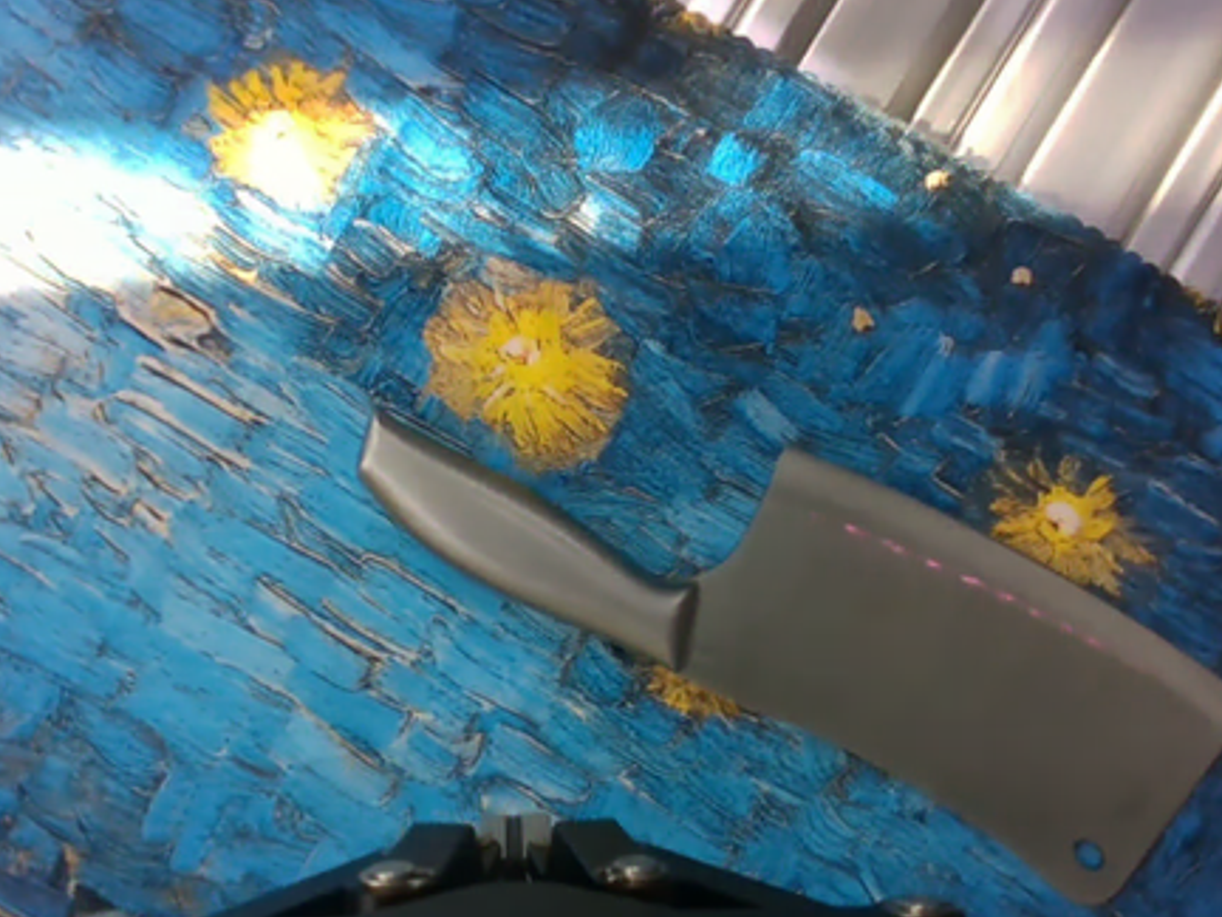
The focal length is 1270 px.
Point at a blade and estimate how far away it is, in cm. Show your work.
Pixel: (892, 635)
Endpoints: (739, 548), (1180, 804)
Span in the image = sqrt((1180 - 739)^2 + (804 - 548)^2) = 510 px
Physical span ≈ 16.6 cm
Distance = focal length * physical span / span in the image = 1270 * 16.6 / 510 = 41.3 cm
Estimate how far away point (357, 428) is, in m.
0.405
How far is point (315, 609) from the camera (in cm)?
40.7
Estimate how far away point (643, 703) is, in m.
0.411
